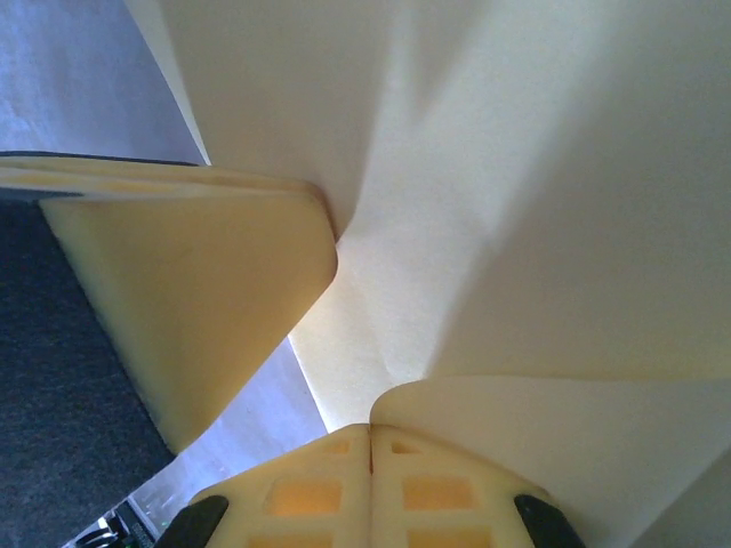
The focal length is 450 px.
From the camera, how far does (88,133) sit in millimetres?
173

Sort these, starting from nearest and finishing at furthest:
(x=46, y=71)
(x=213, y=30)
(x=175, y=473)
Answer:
(x=213, y=30) < (x=46, y=71) < (x=175, y=473)

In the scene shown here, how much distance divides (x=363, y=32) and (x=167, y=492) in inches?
11.66

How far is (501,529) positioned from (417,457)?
0.021 m

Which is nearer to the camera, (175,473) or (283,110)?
(283,110)

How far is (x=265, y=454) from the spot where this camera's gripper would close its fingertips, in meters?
0.072

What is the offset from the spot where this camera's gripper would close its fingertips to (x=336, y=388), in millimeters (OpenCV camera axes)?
(-8, -9, 15)

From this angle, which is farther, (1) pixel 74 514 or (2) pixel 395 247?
(2) pixel 395 247

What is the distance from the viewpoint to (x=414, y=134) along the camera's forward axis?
70 millimetres

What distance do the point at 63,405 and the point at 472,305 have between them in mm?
58

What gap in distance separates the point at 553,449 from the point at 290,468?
42 mm

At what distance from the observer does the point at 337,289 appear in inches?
3.76

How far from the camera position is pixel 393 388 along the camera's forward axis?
93 millimetres

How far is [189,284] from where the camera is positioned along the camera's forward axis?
0.057 m

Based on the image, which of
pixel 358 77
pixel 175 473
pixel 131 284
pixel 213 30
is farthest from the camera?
pixel 175 473

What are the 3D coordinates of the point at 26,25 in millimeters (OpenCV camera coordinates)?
(-139, -104, 183)

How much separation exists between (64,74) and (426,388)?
18.3cm

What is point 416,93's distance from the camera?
6.7 centimetres

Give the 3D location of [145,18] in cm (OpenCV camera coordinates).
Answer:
(-5.7, -6.7, 11.5)

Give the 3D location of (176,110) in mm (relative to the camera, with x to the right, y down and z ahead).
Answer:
(-50, -45, 119)

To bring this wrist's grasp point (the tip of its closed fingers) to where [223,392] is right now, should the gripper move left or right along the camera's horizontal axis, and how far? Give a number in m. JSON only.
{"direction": "left", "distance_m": 0.020}

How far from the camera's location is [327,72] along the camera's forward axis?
0.078 metres

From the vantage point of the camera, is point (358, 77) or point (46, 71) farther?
point (46, 71)

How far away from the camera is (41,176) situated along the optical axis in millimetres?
67

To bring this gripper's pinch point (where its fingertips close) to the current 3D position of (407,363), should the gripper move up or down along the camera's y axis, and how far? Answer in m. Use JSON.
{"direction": "up", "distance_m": 0.019}

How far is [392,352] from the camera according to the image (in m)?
0.090

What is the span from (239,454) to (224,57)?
0.448ft
